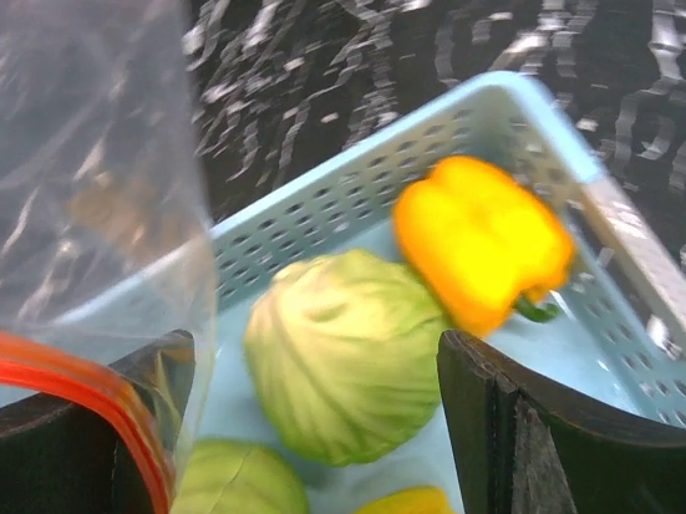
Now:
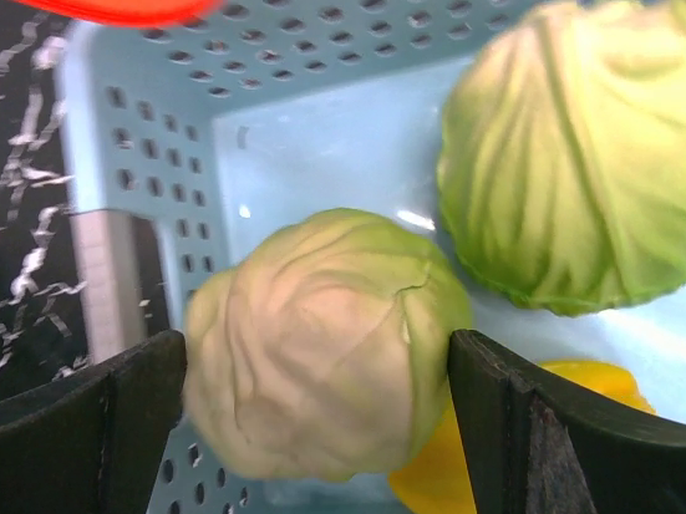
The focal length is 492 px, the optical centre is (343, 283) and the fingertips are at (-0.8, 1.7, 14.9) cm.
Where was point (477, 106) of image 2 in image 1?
[254, 355]
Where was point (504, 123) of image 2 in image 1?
[267, 364]
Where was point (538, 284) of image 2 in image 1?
[328, 453]
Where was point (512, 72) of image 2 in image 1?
[262, 331]
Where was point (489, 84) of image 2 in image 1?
[255, 339]
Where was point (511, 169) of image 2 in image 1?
[279, 391]
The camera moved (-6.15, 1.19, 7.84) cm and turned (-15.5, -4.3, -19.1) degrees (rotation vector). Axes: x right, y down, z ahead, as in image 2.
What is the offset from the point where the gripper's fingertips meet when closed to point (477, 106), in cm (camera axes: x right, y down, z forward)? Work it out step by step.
In image 1: (254, 355)
Lens distortion: small
With the camera's turn undone = (254, 355) rotated by (15.5, 4.3, 19.1) degrees = (295, 197)
Parallax in x = 295 - 477 = -182 px
Pixels from centre = 295 - 343 = -48 px
Depth = (focal length * move right - pixels from centre * move ahead) / parallax = (492 * (-6.15) - (-48) * 7.84) / (-182) = (-3025.8 - (-376.32)) / (-182) = -2649.48 / (-182) = 14.6 cm
Right of the camera = (x - centre x) * depth / focal length = (477 - 343) * 14.6 / 492 = 4.0 cm
Down from the camera = (y - centre y) * depth / focal length = (106 - 283) * 14.6 / 492 = -5.3 cm
From the fingertips = (right, down, depth) - fingertips = (4.0, -5.3, 14.6) - (-0.8, 1.7, 14.9) = (4.8, -7.0, -0.3) cm
Between the fingers? no
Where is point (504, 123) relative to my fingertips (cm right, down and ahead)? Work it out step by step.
In image 1: (267, 364)
Lens distortion: small
With the camera's turn undone = (267, 364) rotated by (15.5, 4.3, 19.1) degrees = (304, 209)
Parallax in x = 304 - 504 = -200 px
Pixels from centre = 304 - 343 = -39 px
Depth = (focal length * move right - pixels from centre * move ahead) / parallax = (492 * (-6.15) - (-39) * 7.84) / (-200) = (-3025.8 - (-305.76)) / (-200) = -2720.04 / (-200) = 13.6 cm
Right of the camera = (x - centre x) * depth / focal length = (504 - 343) * 13.6 / 492 = 4.5 cm
Down from the camera = (y - centre y) * depth / focal length = (123 - 283) * 13.6 / 492 = -4.4 cm
From the fingertips = (right, down, depth) - fingertips = (4.5, -4.4, 13.6) - (-0.8, 1.7, 14.9) = (5.3, -6.1, -1.3) cm
Between the fingers? no
